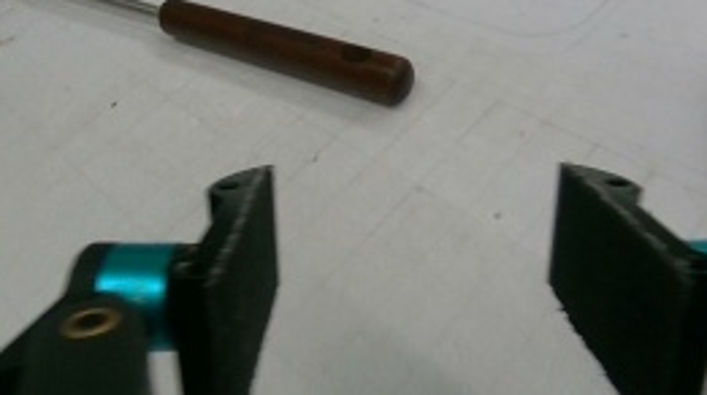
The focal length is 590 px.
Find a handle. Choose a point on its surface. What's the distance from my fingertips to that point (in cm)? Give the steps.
Where the fingertips would meet: at (400, 222), depth: about 11.2 cm
Handle: at (369, 74), depth: about 21.9 cm
Forward = object depth - fingertip depth = 21.9 - 11.2 = 10.7 cm
Right of the fingertips: about -0.3 cm
Down from the fingertips: about -4.9 cm
Total distance = sqrt(forward^2 + right^2 + down^2) = sqrt(10.7^2 + (-0.3)^2 + (-4.9)^2) = 11.8 cm
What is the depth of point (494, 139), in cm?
20.7
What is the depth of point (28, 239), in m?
0.218
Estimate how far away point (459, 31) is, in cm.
24.5
